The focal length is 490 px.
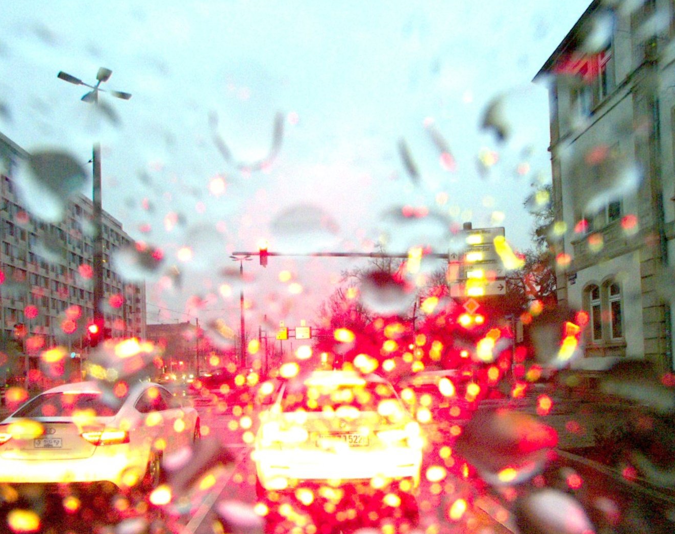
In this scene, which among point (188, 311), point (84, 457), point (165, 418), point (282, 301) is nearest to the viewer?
point (84, 457)

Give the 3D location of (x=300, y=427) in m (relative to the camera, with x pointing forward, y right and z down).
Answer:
(4.73, -0.39, 1.57)

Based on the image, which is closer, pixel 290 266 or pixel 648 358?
pixel 648 358

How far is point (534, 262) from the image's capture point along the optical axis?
53.9 feet

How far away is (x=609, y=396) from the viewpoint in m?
15.7

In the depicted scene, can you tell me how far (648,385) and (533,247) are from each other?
511 centimetres

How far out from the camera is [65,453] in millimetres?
4717

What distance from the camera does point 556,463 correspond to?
754 cm

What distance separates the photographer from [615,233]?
1616 centimetres

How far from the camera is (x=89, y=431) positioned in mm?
4823

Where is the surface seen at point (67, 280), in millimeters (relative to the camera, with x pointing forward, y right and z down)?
(77281, -43763, 2143)

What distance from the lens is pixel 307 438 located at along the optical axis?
4730mm

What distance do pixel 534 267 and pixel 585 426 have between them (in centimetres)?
671

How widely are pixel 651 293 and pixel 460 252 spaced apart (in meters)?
5.41

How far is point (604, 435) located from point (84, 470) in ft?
25.0

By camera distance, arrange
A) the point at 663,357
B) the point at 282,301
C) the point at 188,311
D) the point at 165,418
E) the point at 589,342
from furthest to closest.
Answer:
the point at 282,301
the point at 188,311
the point at 589,342
the point at 663,357
the point at 165,418

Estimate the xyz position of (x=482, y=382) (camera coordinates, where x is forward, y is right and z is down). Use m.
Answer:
(36.12, 10.46, 8.37)

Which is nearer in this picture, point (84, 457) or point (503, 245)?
point (84, 457)

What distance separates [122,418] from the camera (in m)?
5.09

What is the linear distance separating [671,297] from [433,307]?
21.0 feet

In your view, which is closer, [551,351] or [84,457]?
[84,457]

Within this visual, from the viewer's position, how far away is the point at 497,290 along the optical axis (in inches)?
657

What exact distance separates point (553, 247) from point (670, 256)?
3088mm
